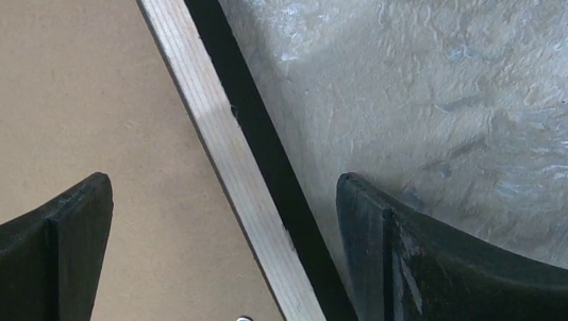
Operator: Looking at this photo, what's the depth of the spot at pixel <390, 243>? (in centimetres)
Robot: I'd estimate 10.6 cm.
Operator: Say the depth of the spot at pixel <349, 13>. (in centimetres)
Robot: Close to 13.9 cm.
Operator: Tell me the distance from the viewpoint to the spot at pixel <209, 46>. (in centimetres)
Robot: Depth: 14.7 cm.
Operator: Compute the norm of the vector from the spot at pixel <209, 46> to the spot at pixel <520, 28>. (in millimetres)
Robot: I get 88 mm.
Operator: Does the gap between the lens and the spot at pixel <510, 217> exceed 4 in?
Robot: Yes
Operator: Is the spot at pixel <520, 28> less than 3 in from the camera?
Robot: No
